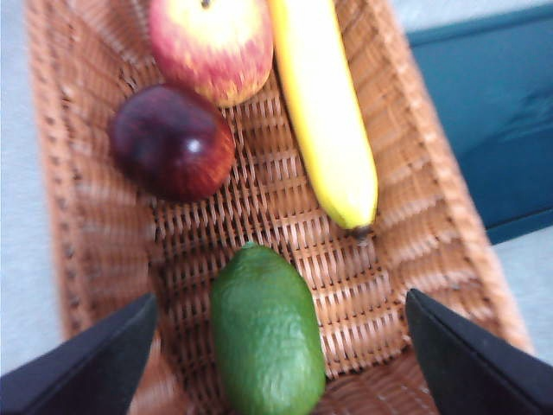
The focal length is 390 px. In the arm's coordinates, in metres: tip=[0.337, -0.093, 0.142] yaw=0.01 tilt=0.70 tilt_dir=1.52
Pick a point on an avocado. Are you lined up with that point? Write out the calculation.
Avocado: pixel (265, 334)
Going straight down, the gripper lands at: (279, 316)
Offset right in the image ≈ -0.006 m
Offset up in the image ≈ -0.007 m
Image right, in the arm's axes = (cos(yaw), sin(yaw)) = (cos(0.01), sin(0.01)) = (1.000, 0.010)
Image up, in the arm's axes = (-sin(yaw), cos(yaw)) = (-0.010, 1.000)
Move = offset right · image right + offset up · image up = -0.006 · (1.000, 0.010) + (-0.007) · (-0.010, 1.000) = (-0.006, -0.007) m
New position = tip + move = (0.337, -0.093) + (-0.006, -0.007) = (0.331, -0.100) m
Length of the move = √((-0.006)² + (-0.007)²) = 0.009 m
Lined up (within 0.02 m)? 0.009 < 0.02, so yes
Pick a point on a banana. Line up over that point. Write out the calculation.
Banana: pixel (327, 111)
Going straight down, the gripper lands at: (279, 316)
Offset right in the image ≈ 0.028 m
Offset up in the image ≈ 0.113 m
Image right, in the arm's axes = (cos(yaw), sin(yaw)) = (cos(0.01), sin(0.01)) = (1.000, 0.010)
Image up, in the arm's axes = (-sin(yaw), cos(yaw)) = (-0.010, 1.000)
Move = offset right · image right + offset up · image up = 0.028 · (1.000, 0.010) + 0.113 · (-0.010, 1.000) = (0.027, 0.113) m
New position = tip + move = (0.337, -0.093) + (0.027, 0.113) = (0.364, 0.020) m
Length of the move = √(0.027² + 0.113²) = 0.116 m
Lined up before the move (within 0.02 m)? 0.116 ≥ 0.02, so no
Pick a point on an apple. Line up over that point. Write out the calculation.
Apple: pixel (211, 42)
Going straight down, the gripper lands at: (279, 316)
Offset right in the image ≈ -0.035 m
Offset up in the image ≈ 0.135 m
Image right, in the arm's axes = (cos(yaw), sin(yaw)) = (cos(0.01), sin(0.01)) = (1.000, 0.010)
Image up, in the arm's axes = (-sin(yaw), cos(yaw)) = (-0.010, 1.000)
Move = offset right · image right + offset up · image up = -0.035 · (1.000, 0.010) + 0.135 · (-0.010, 1.000) = (-0.036, 0.135) m
New position = tip + move = (0.337, -0.093) + (-0.036, 0.135) = (0.301, 0.042) m
Length of the move = √((-0.036)² + 0.135²) = 0.140 m
Lined up before the move (within 0.02 m)? 0.140 ≥ 0.02, so no
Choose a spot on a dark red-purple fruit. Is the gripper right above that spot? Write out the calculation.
Dark red-purple fruit: pixel (173, 141)
Going straight down, the gripper lands at: (279, 316)
Offset right in the image ≈ -0.051 m
Offset up in the image ≈ 0.082 m
Image right, in the arm's axes = (cos(yaw), sin(yaw)) = (cos(0.01), sin(0.01)) = (1.000, 0.010)
Image up, in the arm's axes = (-sin(yaw), cos(yaw)) = (-0.010, 1.000)
Move = offset right · image right + offset up · image up = -0.051 · (1.000, 0.010) + 0.082 · (-0.010, 1.000) = (-0.052, 0.081) m
New position = tip + move = (0.337, -0.093) + (-0.052, 0.081) = (0.285, -0.012) m
Length of the move = √((-0.052)² + 0.081²) = 0.096 m
Lined up (within 0.02 m)? 0.096 ≥ 0.02, so no
